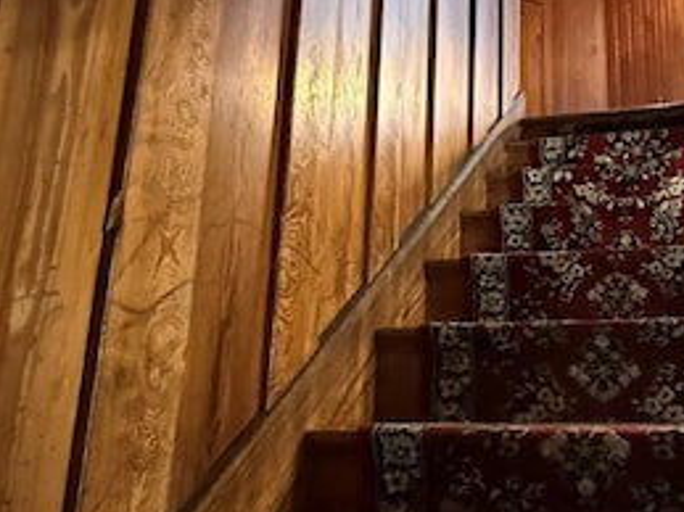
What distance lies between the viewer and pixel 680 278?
166cm

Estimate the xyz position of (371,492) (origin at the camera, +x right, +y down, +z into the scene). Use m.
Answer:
(0.06, 0.41, 1.37)

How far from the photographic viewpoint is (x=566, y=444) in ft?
3.98

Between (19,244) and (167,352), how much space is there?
11.2 inches

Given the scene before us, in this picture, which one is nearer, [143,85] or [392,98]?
[143,85]

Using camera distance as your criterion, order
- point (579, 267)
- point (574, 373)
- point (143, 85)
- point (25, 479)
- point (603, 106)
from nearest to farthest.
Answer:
point (25, 479) → point (143, 85) → point (574, 373) → point (579, 267) → point (603, 106)

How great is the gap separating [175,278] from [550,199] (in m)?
1.52

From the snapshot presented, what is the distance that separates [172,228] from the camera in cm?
122

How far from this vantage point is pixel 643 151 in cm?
247

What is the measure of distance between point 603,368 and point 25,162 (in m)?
1.03

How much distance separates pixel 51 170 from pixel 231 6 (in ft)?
1.66

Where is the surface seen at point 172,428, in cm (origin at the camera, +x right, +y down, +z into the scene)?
(-23, 25, 121)

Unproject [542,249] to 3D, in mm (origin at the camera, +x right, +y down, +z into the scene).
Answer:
(581, -18, 2130)

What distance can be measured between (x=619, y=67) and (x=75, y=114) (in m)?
5.01

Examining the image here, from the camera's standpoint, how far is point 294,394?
1454mm

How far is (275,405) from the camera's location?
1.42m

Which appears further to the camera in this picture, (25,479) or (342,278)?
(342,278)

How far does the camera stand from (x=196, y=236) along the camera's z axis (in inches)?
50.2

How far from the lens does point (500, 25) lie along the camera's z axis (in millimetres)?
2945

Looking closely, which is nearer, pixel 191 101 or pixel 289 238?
pixel 191 101

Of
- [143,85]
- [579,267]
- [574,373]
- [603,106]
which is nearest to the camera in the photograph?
[143,85]

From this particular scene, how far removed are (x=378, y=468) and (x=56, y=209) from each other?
68 centimetres

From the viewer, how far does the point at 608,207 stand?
2.16 metres
